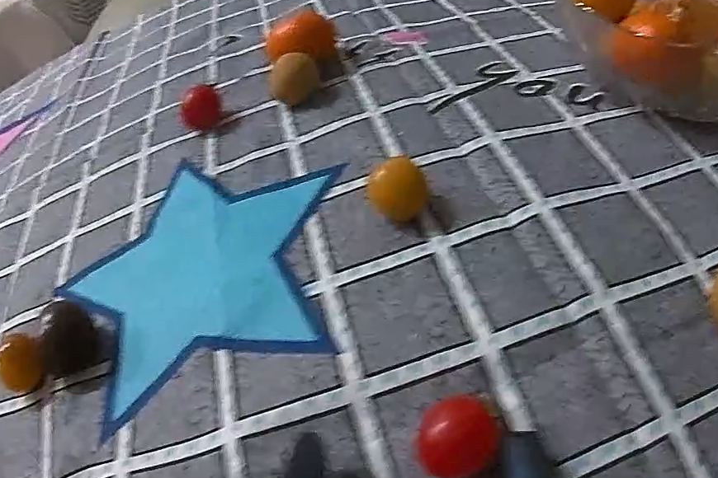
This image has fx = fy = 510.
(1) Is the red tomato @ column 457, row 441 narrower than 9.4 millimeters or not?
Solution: No
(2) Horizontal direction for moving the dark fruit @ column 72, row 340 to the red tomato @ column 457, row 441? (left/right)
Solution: Right
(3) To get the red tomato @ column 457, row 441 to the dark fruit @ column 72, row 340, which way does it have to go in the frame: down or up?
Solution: Up
